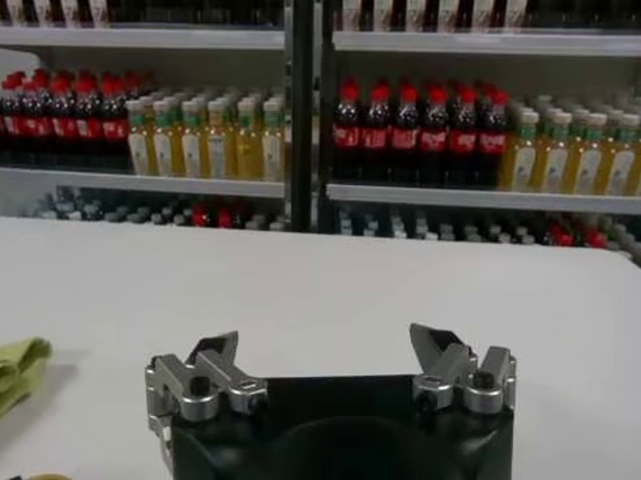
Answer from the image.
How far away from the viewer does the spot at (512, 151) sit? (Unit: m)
Around 1.064 m
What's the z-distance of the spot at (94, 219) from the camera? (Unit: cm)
Around 128.8 cm
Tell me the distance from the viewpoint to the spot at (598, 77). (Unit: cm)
Around 127.6 cm
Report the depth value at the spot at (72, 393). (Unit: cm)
Around 33.4 cm
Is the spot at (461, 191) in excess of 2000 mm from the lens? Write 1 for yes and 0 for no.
0
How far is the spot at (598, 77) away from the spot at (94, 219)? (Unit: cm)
Around 155.3 cm
